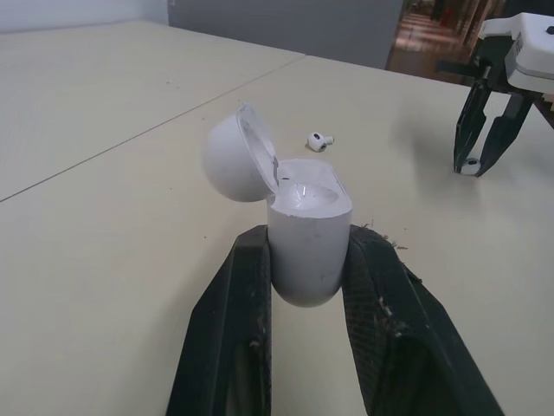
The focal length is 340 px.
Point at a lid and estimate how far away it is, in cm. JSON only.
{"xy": [239, 159], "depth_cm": 7.8}
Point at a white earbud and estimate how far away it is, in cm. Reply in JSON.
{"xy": [318, 142], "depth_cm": 29.6}
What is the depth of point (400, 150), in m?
0.32
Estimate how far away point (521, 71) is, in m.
0.20
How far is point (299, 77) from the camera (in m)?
0.49
